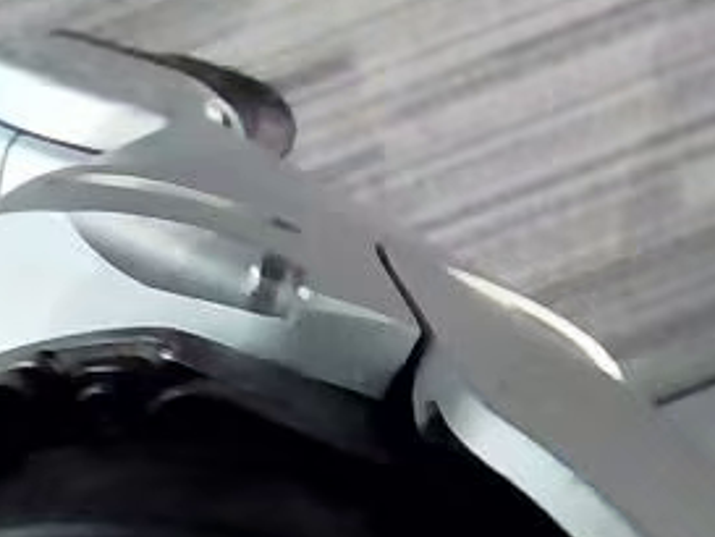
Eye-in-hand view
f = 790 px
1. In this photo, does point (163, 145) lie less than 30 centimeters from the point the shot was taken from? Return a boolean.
true
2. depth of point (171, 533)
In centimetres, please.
8.4
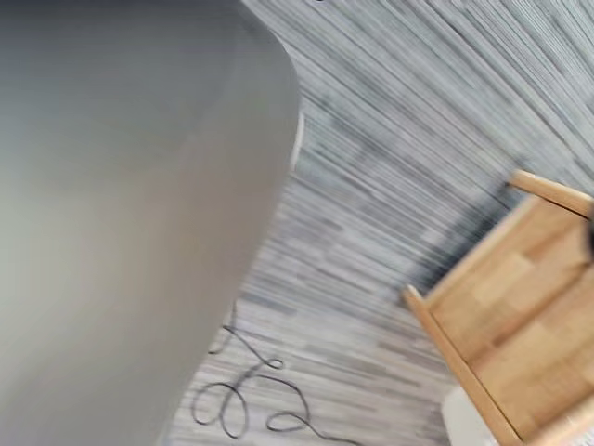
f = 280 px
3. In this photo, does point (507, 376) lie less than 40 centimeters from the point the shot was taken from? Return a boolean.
false
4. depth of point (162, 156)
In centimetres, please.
10.1
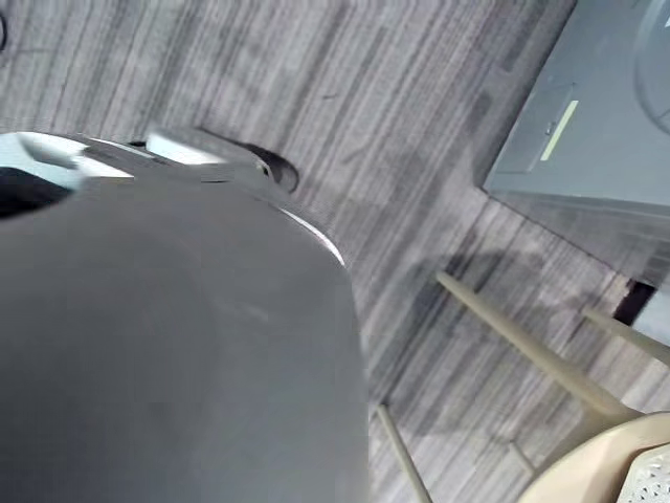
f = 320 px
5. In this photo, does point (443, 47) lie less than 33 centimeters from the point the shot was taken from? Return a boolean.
false
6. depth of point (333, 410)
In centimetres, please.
10.4
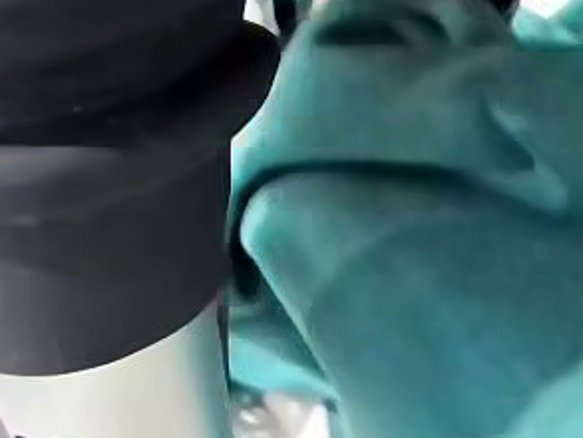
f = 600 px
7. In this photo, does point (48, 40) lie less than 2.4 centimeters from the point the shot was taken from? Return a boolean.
false
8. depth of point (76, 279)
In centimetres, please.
7.6
